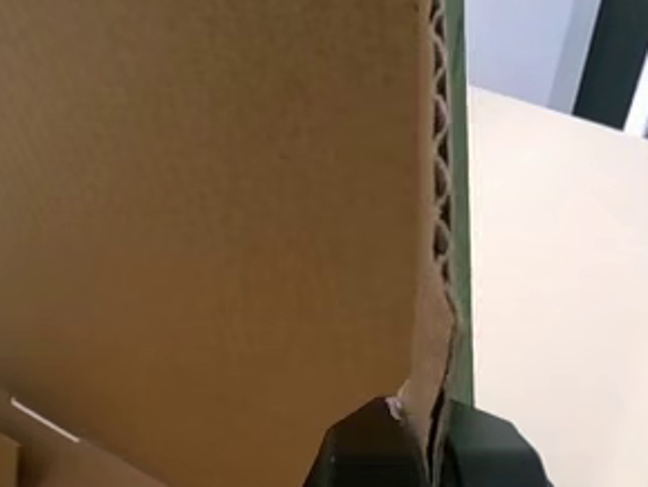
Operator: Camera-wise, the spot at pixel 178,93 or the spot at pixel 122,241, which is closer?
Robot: spot at pixel 178,93
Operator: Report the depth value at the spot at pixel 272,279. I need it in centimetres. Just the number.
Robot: 14.2
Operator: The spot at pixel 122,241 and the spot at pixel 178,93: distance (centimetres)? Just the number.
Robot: 4.6
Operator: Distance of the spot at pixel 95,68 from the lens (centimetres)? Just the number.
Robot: 13.4
